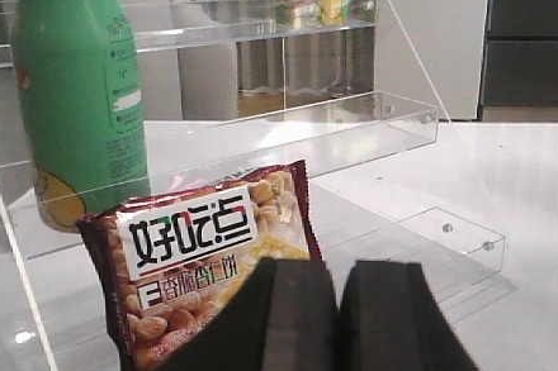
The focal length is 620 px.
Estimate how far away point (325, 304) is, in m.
0.100
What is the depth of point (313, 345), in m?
0.088
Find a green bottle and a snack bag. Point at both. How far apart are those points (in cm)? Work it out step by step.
Green bottle: at (75, 65), depth ≈ 33.6 cm
Snack bag: at (207, 260), depth ≈ 36.0 cm
Difference in the image plane ≈ 12.7 cm
Depth difference = 36.0 - 33.6 = 2.4 cm
Distance = sqrt(difference in the image plane^2 + depth difference^2) = sqrt(12.7^2 + 2.4^2) = 12.9 cm
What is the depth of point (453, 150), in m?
0.823
